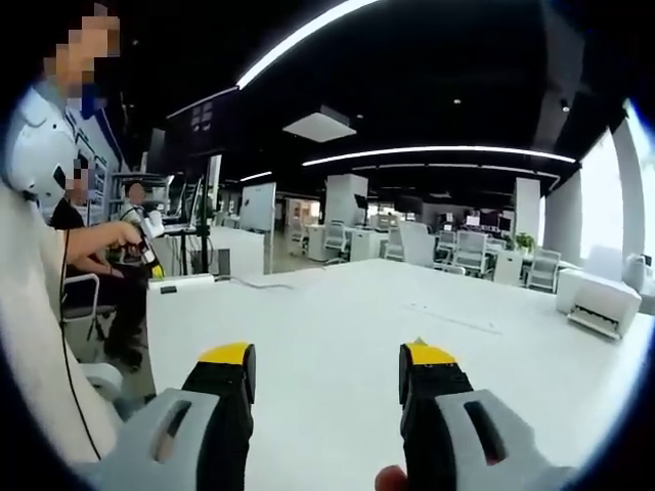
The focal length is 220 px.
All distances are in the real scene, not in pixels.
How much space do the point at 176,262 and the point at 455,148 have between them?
15.126 ft

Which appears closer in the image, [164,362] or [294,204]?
[164,362]

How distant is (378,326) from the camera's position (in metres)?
0.436

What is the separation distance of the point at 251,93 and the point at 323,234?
302.3 cm

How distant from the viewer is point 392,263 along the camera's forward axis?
1.136m

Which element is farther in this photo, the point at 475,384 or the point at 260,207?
the point at 260,207

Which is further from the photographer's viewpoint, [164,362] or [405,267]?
[405,267]

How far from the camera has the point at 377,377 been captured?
0.272 meters

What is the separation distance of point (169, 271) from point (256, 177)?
3.979 m

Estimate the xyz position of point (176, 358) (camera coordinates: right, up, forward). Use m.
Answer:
(-0.236, -0.172, 0.244)

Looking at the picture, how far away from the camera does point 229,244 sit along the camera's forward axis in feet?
6.473

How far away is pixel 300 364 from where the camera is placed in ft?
0.972

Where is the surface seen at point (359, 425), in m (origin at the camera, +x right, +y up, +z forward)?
(0.037, -0.200, 0.182)

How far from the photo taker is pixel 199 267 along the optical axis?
69.54 inches

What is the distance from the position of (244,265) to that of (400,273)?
1678 millimetres

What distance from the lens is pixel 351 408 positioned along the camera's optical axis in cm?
21.0

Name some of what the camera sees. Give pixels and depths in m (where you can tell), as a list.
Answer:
- white printer (600, 307)
- table (338, 317): 0.474 m
- strip (184, 281): 0.549 m

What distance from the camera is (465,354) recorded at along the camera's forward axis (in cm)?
30.7
